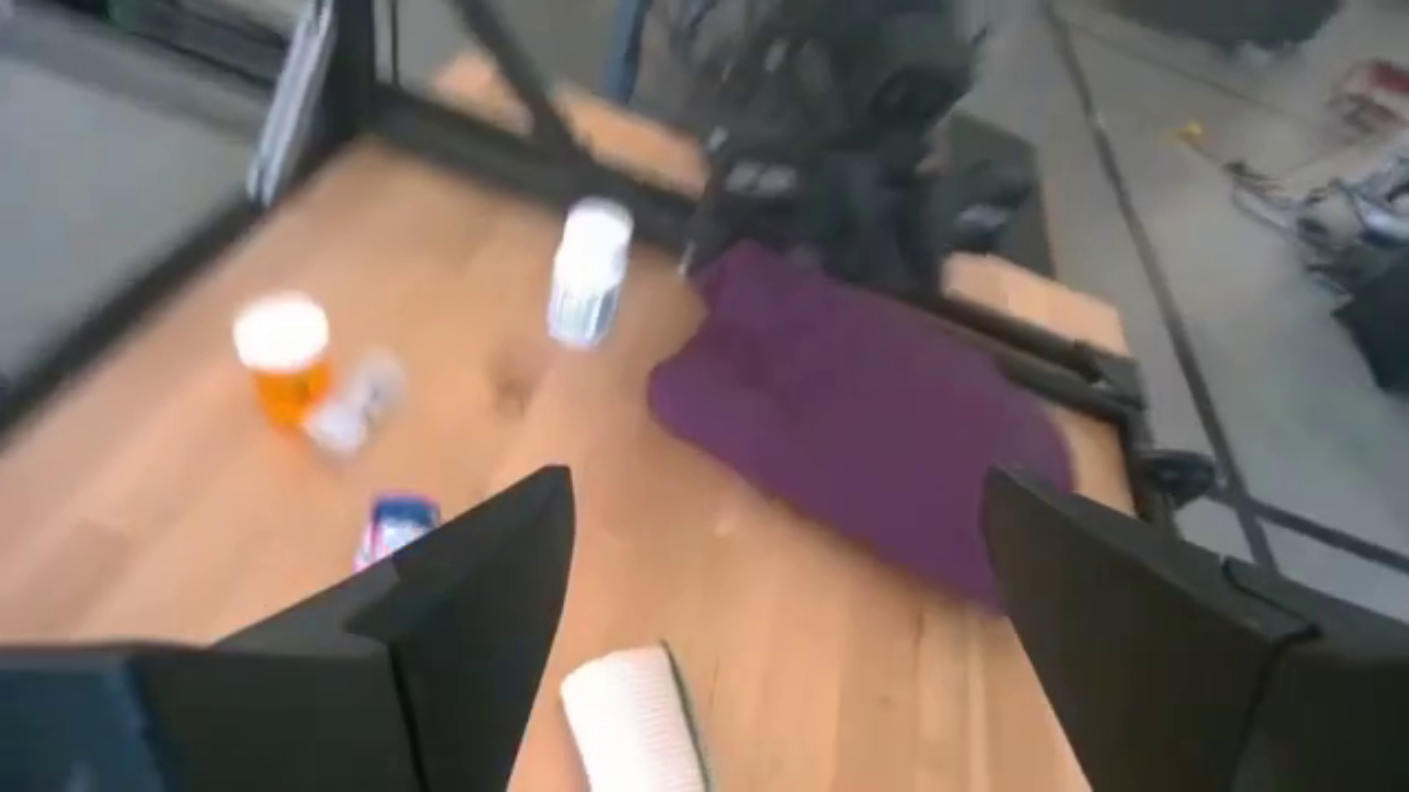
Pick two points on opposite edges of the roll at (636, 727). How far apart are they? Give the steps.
Actual span ≈ 5.5 cm
Edge pixels: (576, 743), (689, 714)
Span in the image = sqrt((689 - 576)^2 + (743 - 714)^2) = 117 px
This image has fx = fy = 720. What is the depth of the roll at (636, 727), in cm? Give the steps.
Depth = focal length * actual span / span in the image = 720 * 5.5 / 117 = 33.8 cm
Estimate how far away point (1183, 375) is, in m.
2.38
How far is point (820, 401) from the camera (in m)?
0.47
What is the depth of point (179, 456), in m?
0.38
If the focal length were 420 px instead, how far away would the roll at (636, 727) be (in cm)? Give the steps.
Depth = focal length * actual span / span in the image = 420 * 5.5 / 117 = 19.7 cm
